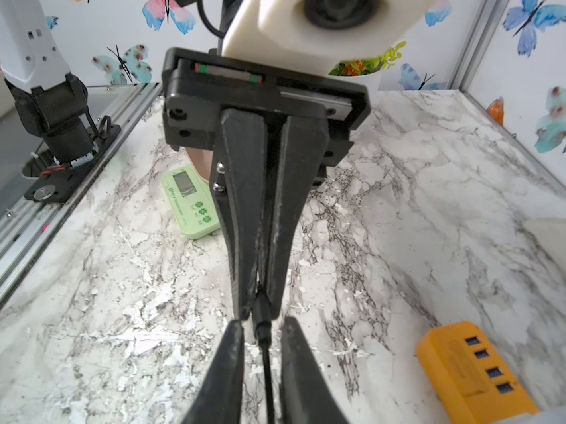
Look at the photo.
1. Estimate how far the scale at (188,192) sits to the left or right of the gripper tips.
9.9 cm left
2. Estimate how far the orange power strip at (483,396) sits to the left or right of the gripper tips.
16.9 cm right
3. How far must I push the gripper forward so the fingertips line up with the scale?
27.6 cm
4. Would you say the end effector should go up or down, in its camera view, to point directly at the orange power strip?
down
5. Looking down the gripper's axis, how far ahead of the tips is the orange power strip?
5.1 cm
